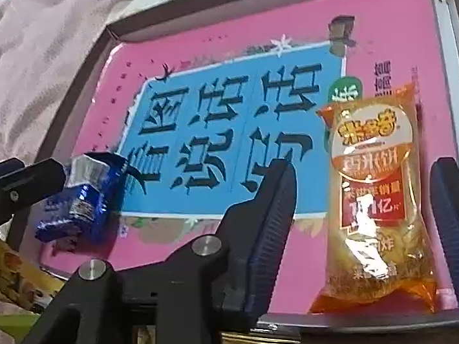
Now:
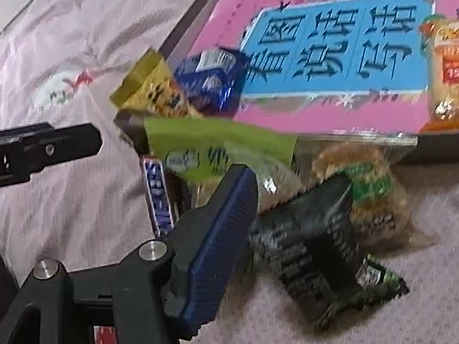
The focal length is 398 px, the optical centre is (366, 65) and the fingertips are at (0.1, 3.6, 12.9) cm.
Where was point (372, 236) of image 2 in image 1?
out of view
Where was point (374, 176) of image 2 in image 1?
out of view
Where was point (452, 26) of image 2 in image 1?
[360, 114]
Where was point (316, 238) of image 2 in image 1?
out of view
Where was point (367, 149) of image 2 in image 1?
out of view
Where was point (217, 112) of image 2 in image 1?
[92, 245]
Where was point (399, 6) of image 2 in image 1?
[299, 67]
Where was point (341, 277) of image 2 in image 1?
out of view
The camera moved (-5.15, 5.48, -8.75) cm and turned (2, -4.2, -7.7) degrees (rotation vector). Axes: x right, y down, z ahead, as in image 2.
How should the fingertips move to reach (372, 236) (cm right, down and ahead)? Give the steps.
Same point in image 1: out of view, so can't triangulate
Depth ≈ 17.8 cm
Right of the camera ≈ 0.3 cm
Down from the camera ≈ 8.1 cm
Offset = (right, down, depth) - fingertips = (0.3, 8.1, 17.8) - (0.1, 3.6, 12.9) = (0.2, 4.5, 4.9) cm
Between the fingers? no
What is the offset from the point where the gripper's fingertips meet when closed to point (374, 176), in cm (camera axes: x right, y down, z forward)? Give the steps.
Same point in image 1: out of view, so can't triangulate
Depth ≈ 18.5 cm
Right of the camera = (x - centre x) · depth / focal length = (374 - 366) · 18.5 / 398 = 0.4 cm
Down from the camera = (y - centre y) · depth / focal length = (176 - 65) · 18.5 / 398 = 5.2 cm
Offset = (right, down, depth) - fingertips = (0.4, 5.2, 18.5) - (0.1, 3.6, 12.9) = (0.3, 1.6, 5.6) cm
Between the fingers? no
